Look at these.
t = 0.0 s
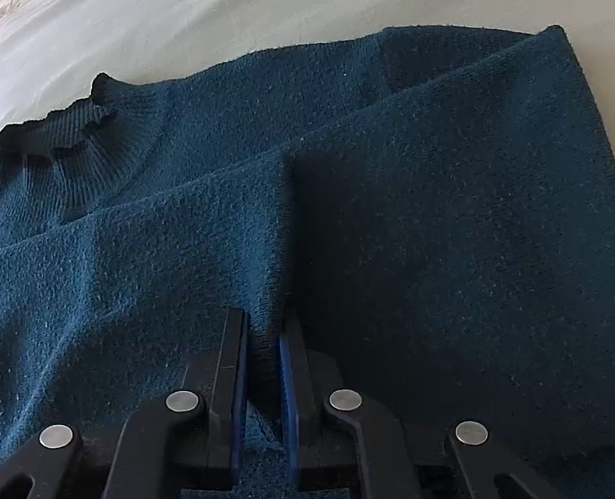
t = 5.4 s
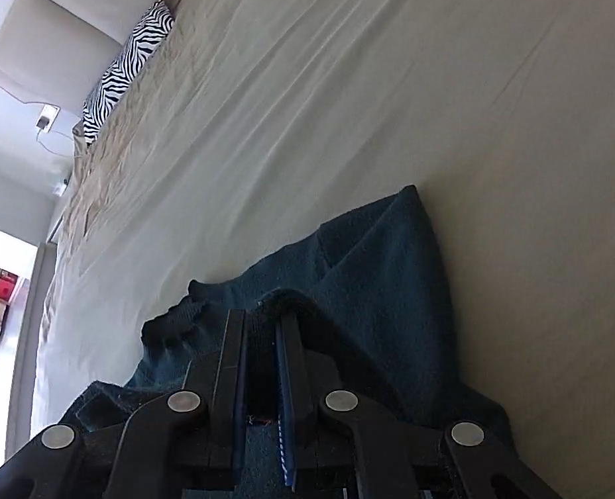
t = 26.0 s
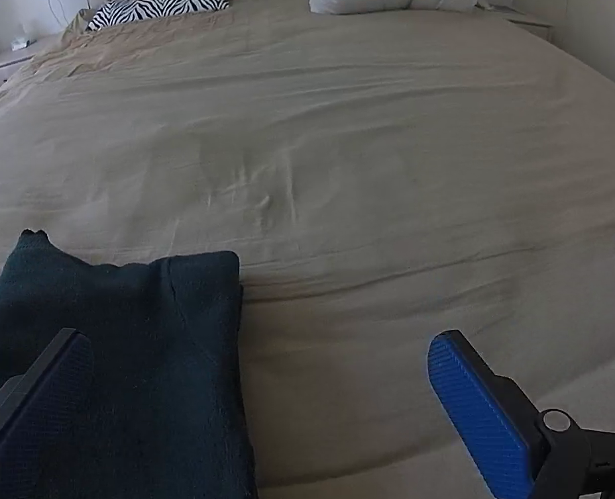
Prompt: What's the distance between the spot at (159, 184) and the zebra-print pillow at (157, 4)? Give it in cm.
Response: around 131 cm

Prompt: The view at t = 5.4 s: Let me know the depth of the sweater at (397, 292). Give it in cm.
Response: around 25 cm

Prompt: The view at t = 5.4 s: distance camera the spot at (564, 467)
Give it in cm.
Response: around 15 cm

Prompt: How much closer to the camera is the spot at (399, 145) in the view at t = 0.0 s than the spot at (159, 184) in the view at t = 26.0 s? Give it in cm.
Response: 36 cm

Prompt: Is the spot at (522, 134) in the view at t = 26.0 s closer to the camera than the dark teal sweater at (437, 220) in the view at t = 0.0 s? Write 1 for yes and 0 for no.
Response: 0

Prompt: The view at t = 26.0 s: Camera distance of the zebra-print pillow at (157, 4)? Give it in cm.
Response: around 136 cm

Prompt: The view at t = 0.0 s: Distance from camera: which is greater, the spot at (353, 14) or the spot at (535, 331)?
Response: the spot at (353, 14)

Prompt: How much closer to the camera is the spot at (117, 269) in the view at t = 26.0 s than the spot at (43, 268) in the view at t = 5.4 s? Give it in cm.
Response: 143 cm

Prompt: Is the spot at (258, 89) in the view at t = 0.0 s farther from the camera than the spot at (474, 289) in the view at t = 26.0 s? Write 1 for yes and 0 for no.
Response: 0

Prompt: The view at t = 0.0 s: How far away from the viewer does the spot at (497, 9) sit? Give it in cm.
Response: around 16 cm

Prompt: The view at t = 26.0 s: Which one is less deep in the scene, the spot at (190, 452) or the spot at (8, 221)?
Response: the spot at (190, 452)

